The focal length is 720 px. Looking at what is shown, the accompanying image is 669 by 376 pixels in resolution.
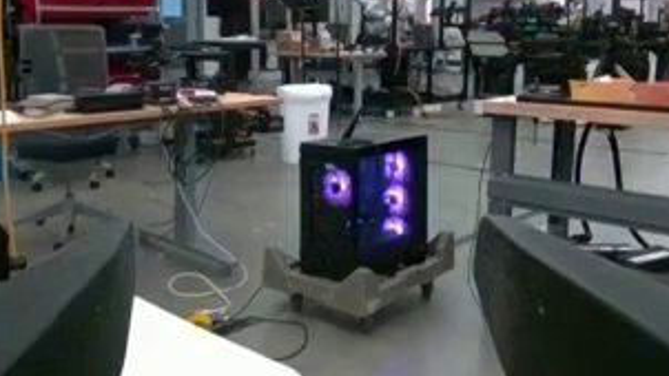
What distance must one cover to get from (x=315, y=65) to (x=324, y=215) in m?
2.588

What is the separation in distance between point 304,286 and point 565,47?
1151mm

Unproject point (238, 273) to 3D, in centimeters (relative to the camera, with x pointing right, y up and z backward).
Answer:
(-39.0, -33.5, -285.6)

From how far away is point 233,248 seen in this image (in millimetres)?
3114

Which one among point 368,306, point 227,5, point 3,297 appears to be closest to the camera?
point 3,297

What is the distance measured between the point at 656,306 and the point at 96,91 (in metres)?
2.581

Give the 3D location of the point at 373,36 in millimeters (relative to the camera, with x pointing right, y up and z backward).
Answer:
(256, 1062, -5027)

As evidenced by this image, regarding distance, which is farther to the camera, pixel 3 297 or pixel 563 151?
pixel 563 151

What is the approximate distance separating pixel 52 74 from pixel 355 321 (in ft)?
4.591

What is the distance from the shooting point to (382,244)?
100.69 inches

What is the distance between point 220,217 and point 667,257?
6.276 ft

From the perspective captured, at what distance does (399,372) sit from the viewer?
218.7 cm

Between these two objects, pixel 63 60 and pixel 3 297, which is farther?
pixel 63 60

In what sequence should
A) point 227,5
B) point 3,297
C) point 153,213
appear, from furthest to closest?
1. point 227,5
2. point 153,213
3. point 3,297

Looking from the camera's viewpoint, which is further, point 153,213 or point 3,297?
point 153,213

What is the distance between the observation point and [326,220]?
2.511 metres

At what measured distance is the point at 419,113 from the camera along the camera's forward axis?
16.372 ft

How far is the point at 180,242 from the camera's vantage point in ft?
10.063

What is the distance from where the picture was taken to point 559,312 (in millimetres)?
89

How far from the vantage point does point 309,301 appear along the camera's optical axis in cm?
264.0

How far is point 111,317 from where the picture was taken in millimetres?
89

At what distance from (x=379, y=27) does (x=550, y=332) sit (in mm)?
5106

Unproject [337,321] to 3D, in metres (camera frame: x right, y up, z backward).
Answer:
(-0.001, -0.449, -2.506)
